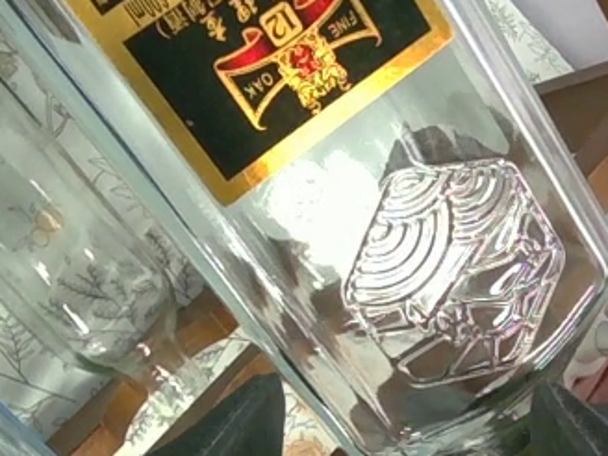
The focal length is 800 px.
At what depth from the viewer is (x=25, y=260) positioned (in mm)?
397

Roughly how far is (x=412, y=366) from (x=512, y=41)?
1.588ft

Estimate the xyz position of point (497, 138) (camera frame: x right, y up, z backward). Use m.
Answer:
(0.033, 0.015, -0.135)

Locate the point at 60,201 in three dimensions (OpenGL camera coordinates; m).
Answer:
(-0.115, 0.012, -0.407)

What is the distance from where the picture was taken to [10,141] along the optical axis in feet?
1.31

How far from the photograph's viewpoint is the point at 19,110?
1.320 ft

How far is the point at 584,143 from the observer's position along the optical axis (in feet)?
0.87

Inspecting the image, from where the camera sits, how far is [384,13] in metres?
0.13

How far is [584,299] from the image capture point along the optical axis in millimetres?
144

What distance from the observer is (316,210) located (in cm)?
12.9

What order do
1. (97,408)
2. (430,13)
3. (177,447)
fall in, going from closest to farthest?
(177,447) → (430,13) → (97,408)

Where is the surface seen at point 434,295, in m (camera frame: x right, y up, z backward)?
(0.023, -0.012, -0.135)

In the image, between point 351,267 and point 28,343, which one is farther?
point 28,343

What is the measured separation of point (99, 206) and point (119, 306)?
51 mm

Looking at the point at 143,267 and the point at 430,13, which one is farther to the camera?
the point at 143,267

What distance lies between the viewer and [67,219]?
40.8 cm

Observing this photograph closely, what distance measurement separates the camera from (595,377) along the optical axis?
21.94 inches

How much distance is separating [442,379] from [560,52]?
0.52m

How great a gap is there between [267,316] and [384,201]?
2.7cm

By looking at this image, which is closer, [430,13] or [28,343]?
[430,13]

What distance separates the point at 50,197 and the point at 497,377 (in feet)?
1.02

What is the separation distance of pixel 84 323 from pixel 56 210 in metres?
0.06

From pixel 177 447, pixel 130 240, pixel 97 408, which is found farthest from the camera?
pixel 130 240
